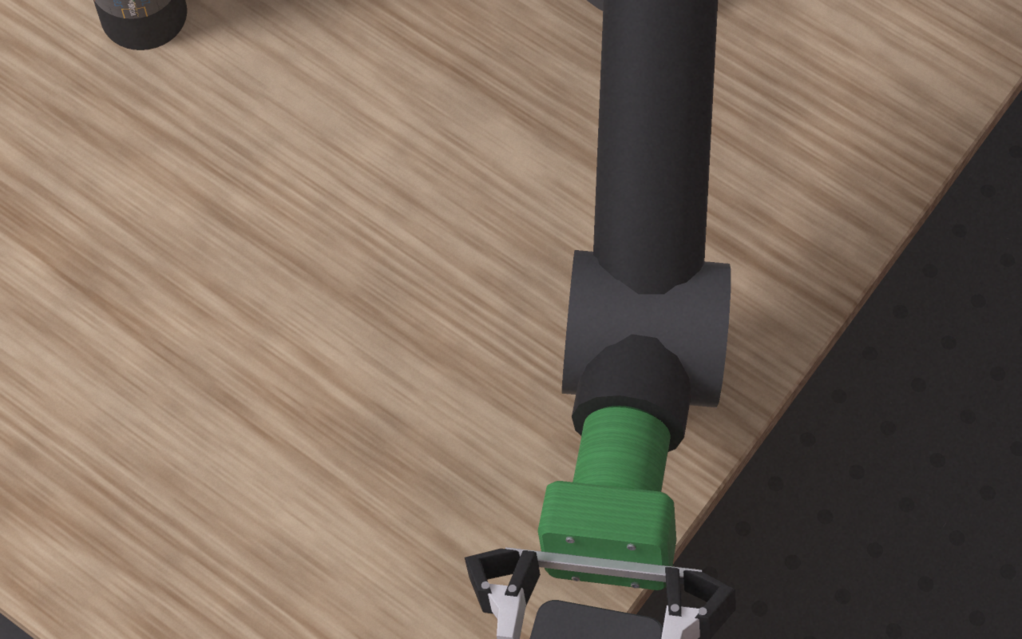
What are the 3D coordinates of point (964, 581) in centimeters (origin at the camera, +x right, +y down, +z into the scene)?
(41.4, 23.9, 194.3)

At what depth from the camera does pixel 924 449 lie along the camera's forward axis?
1.996 m

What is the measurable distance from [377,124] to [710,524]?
2.239 ft

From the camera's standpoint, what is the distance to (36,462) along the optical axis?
132.8 cm

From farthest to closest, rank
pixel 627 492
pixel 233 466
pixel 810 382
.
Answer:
pixel 810 382 → pixel 233 466 → pixel 627 492

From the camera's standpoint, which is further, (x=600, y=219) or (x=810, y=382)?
(x=810, y=382)

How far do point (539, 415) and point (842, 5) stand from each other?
37.1 cm

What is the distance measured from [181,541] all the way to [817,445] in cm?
84.7

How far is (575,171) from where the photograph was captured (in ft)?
4.638

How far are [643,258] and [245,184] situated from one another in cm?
31.5

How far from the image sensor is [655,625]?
45.32 inches

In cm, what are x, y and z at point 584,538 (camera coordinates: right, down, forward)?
(4.0, 12.0, 116.3)

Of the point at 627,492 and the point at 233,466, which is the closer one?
the point at 627,492

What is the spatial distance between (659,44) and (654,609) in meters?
0.841

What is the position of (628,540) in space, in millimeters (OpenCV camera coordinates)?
(64, 120, 1157)

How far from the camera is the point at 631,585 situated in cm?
119.9

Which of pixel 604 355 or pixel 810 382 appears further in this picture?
pixel 810 382

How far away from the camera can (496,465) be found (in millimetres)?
1328

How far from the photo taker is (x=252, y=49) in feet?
4.765

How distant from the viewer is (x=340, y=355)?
135.8 centimetres

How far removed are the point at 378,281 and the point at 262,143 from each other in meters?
0.130

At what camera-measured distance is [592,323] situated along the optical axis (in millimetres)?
1229

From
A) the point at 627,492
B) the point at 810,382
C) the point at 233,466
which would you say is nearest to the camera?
the point at 627,492
